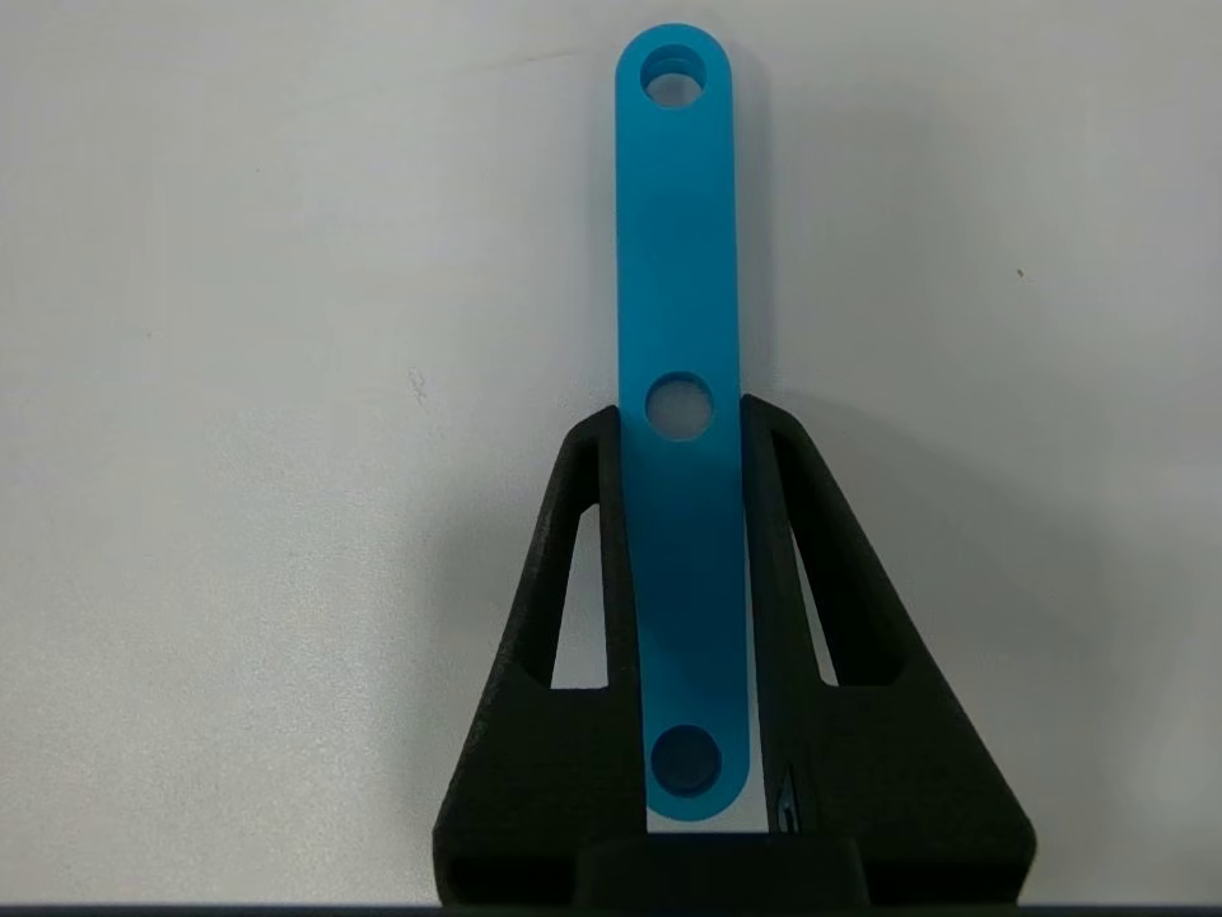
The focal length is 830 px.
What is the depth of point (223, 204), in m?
0.136
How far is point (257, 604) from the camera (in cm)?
13.0
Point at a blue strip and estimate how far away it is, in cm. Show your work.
Location: (675, 142)
Edge pixels: (622, 423), (738, 420)
Apparent size = √((738 − 622)² + (423 − 420)²) = 116 px
True size ≈ 1.7 cm
Depth = focal length × true size ÷ apparent size = 830 × 1.7 ÷ 116 = 12.2 cm
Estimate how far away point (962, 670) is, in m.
0.123
